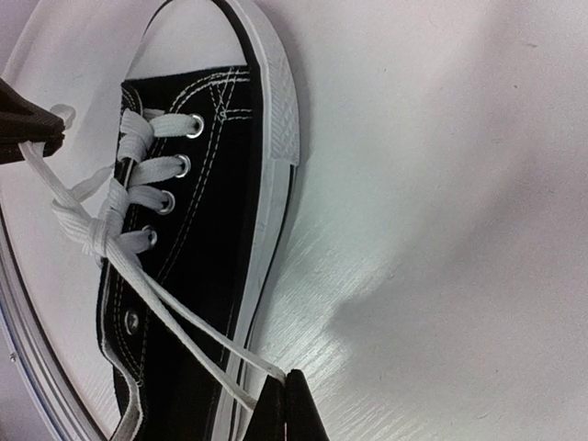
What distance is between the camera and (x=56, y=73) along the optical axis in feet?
0.78

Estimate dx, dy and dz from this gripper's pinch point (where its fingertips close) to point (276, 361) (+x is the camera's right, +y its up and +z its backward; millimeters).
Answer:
(-7, -13, -40)

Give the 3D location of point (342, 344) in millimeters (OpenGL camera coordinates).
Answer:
(23, -51, -123)

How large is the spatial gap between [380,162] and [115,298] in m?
0.11

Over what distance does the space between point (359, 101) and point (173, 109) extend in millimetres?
76

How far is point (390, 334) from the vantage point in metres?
0.12

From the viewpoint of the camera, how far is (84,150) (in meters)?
0.20

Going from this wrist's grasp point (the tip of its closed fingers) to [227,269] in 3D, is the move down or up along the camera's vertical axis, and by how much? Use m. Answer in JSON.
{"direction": "up", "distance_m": 0.033}

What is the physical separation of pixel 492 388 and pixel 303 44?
172mm

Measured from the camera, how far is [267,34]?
116 millimetres

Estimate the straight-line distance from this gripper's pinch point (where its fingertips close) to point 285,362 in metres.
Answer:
0.04

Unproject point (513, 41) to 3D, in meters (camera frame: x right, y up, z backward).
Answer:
(0.096, 0.076, -0.096)

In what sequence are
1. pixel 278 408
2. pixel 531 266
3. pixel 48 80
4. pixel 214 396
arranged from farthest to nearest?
pixel 48 80 > pixel 214 396 > pixel 531 266 > pixel 278 408

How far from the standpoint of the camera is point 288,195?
5.07 inches

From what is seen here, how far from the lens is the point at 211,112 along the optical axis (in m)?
0.11

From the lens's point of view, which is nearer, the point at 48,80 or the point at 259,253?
the point at 259,253

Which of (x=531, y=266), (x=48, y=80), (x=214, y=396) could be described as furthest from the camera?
(x=48, y=80)

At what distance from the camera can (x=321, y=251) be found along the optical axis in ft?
0.42

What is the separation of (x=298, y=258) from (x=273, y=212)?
2.5cm

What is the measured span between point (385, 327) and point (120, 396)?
0.399 feet

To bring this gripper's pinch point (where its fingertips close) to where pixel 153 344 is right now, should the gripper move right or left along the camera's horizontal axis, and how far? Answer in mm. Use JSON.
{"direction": "left", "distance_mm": 54}

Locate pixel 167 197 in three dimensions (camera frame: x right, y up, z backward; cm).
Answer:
(-4.6, 0.9, -11.7)

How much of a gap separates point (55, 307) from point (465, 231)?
29.8 cm

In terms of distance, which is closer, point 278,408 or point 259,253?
point 278,408

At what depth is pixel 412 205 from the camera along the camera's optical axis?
114mm

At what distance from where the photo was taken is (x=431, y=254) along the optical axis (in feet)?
0.36
